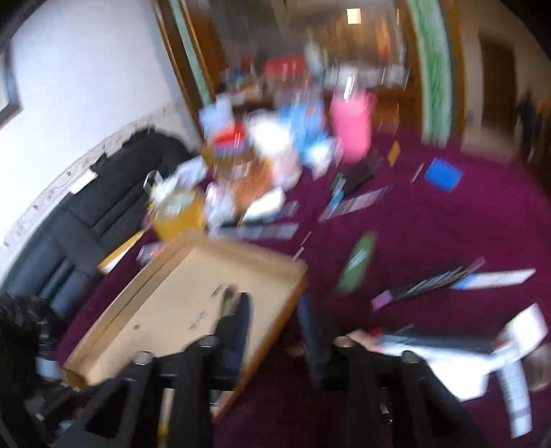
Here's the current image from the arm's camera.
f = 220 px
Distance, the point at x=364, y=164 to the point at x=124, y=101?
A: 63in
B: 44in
A: 63in
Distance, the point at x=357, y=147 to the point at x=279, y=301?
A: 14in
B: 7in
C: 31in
A: 14in
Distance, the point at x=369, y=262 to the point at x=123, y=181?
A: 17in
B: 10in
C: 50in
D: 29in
C: 50in
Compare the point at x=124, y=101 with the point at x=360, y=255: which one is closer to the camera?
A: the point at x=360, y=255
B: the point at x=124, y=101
A: the point at x=360, y=255
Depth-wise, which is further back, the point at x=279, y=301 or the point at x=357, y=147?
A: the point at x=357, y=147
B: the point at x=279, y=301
A: the point at x=357, y=147
